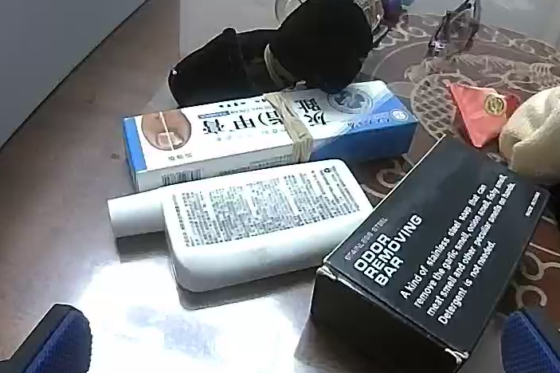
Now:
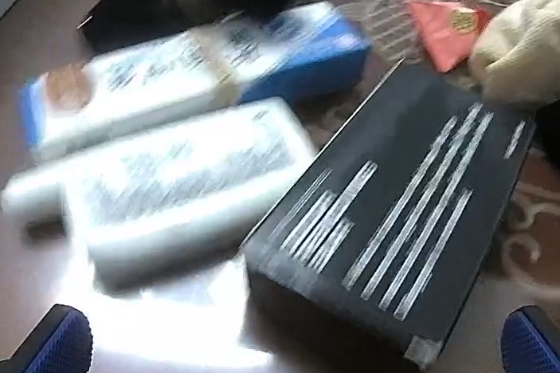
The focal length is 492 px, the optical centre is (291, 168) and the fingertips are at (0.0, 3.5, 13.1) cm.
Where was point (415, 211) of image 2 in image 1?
[452, 253]
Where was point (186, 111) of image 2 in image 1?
[265, 161]
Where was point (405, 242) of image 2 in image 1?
[442, 272]
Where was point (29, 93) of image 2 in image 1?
[127, 130]
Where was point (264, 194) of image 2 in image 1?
[331, 233]
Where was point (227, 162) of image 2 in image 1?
[299, 206]
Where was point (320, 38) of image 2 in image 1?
[378, 111]
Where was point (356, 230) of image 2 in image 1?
[406, 264]
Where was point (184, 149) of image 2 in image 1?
[264, 191]
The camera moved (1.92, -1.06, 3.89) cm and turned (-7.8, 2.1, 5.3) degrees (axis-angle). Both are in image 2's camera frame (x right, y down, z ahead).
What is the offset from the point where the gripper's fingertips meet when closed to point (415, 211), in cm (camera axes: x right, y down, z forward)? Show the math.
In image 1: (452, 253)
Lens distortion: too large to triangulate
Depth ≈ 14.6 cm
Right of the camera = (x - centre x) · depth / focal length = (415 - 291) · 14.6 / 492 = 3.7 cm
Down from the camera = (y - centre y) · depth / focal length = (211 - 168) · 14.6 / 492 = 1.3 cm
From the fingertips = (right, down, depth) - fingertips = (3.7, 1.3, 14.6) - (0.0, 3.5, 13.1) = (3.7, -2.2, 1.5) cm
Between the fingers? no
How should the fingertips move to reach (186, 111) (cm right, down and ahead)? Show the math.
In image 1: (265, 161)
Lens distortion: small
With the camera's turn undone = (265, 161) rotated by (7.8, -2.1, -5.3) degrees = (243, 97)
Parallax in x = 243 - 186 = 57 px
Pixels from centre = 243 - 291 = -48 px
Depth = (focal length · move right - pixels from centre · move ahead) / parallax = (492 · 1.92 - (-48) · 3.89) / 57 = (944.64 - (-186.72)) / 57 = 1131.36 / 57 = 19.8 cm
Right of the camera = (x - centre x) · depth / focal length = (186 - 291) · 19.8 / 492 = -4.2 cm
Down from the camera = (y - centre y) · depth / focal length = (111 - 168) · 19.8 / 492 = -2.3 cm
From the fingertips = (right, down, depth) - fingertips = (-4.2, -2.3, 19.8) - (0.0, 3.5, 13.1) = (-4.2, -5.8, 6.7) cm
Between the fingers? no
